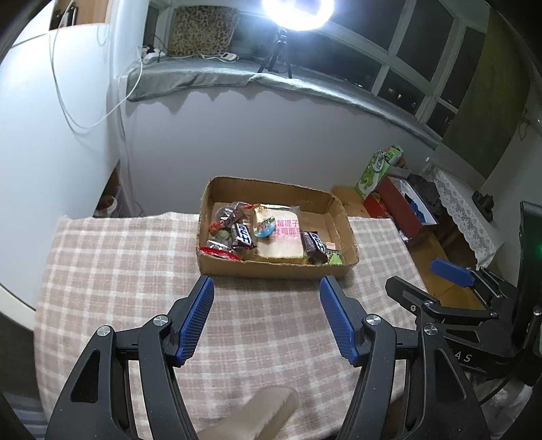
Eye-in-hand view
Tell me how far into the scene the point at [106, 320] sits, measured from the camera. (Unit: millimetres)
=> 215 mm, roughly.
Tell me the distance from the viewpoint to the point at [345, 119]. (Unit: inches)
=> About 28.0 in from the camera.
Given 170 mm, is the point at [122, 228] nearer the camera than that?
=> no
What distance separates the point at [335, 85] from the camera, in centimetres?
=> Roughly 89.1 cm from the viewpoint.
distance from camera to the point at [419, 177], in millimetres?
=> 962 mm.
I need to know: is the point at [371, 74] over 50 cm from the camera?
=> yes
